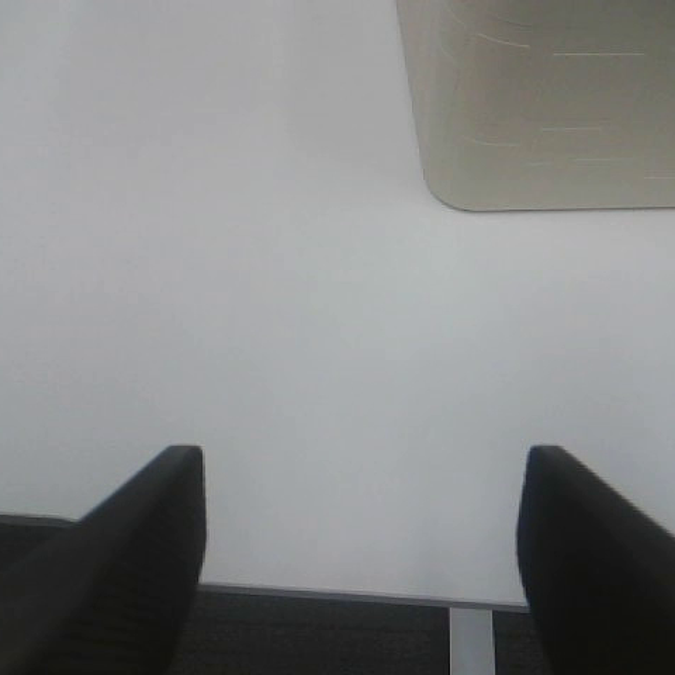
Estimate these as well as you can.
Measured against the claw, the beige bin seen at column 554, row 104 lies right.
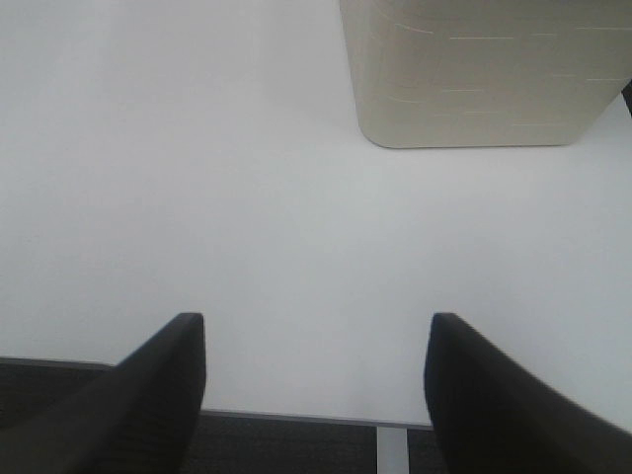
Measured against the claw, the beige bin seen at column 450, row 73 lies right.
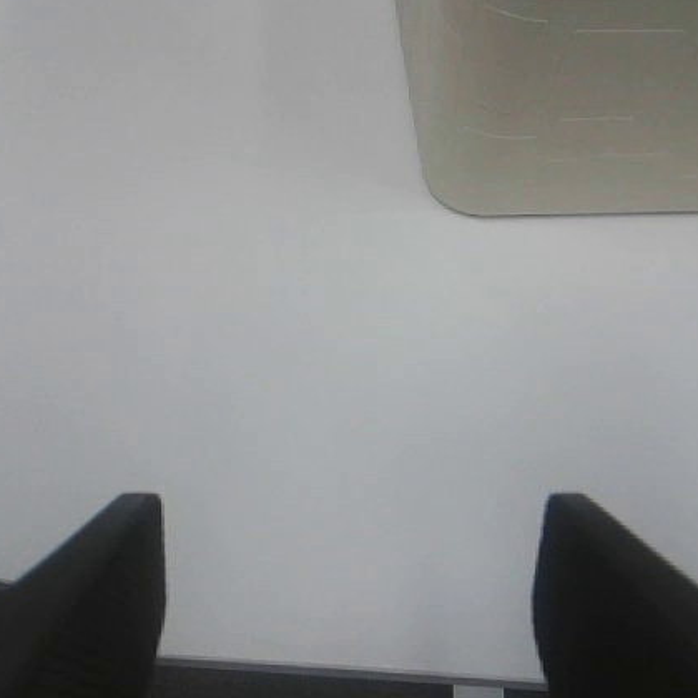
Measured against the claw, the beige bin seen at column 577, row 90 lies right.
